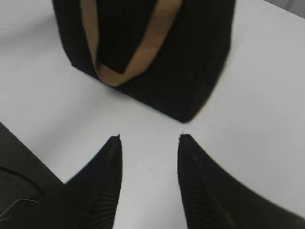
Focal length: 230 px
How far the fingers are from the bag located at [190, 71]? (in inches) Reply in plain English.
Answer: From the fingertips, the distance to the bag located at [190, 71] comes to 8.0 inches.
